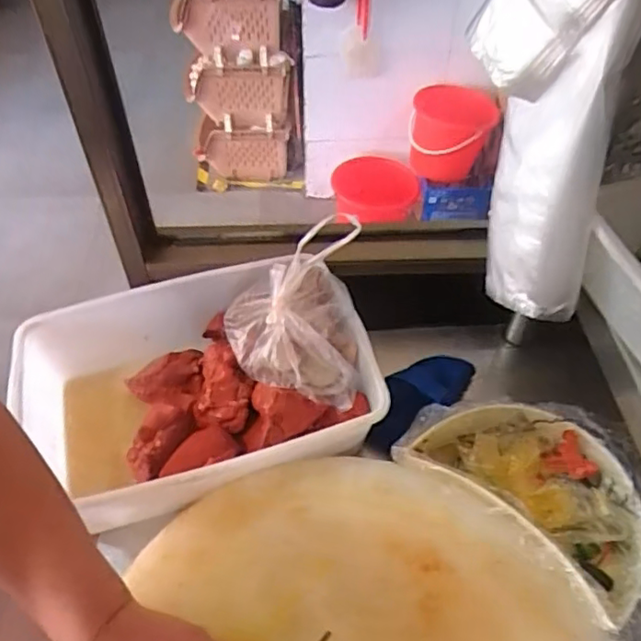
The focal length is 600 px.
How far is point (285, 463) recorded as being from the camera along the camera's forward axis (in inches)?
25.26

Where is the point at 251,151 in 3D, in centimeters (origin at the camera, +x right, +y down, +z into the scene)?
(-27.3, -66.8, 235.2)

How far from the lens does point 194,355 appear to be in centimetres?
80.5

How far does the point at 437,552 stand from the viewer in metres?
0.59

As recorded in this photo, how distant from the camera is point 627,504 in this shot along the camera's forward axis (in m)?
0.62

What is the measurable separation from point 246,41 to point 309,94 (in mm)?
330

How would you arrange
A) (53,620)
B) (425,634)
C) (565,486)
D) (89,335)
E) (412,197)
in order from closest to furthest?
1. (53,620)
2. (425,634)
3. (565,486)
4. (89,335)
5. (412,197)

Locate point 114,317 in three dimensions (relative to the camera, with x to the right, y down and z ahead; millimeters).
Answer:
(-261, -4, 754)

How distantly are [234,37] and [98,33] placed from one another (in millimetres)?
1609

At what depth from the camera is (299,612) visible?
0.55m

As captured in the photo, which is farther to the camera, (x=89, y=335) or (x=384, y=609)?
(x=89, y=335)

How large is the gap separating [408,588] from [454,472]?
0.410 ft

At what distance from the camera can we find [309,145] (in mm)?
2311

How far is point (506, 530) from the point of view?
1.958 feet

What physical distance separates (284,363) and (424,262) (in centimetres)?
26.2

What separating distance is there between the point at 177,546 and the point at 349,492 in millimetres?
179

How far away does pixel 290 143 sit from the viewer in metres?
2.33

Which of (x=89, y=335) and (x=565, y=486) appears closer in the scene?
(x=565, y=486)

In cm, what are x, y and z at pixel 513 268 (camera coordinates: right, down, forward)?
(18.7, -5.0, 58.8)

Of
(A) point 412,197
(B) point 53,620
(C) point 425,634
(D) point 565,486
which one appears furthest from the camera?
(A) point 412,197

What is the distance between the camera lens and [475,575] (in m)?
0.58

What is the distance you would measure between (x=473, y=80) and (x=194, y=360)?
1866 mm

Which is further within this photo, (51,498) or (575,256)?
(575,256)
